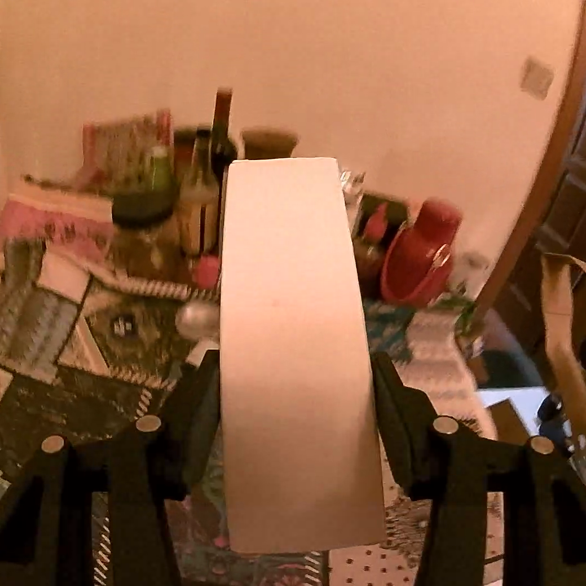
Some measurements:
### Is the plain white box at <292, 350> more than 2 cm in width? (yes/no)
yes

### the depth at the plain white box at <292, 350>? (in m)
around 0.11 m

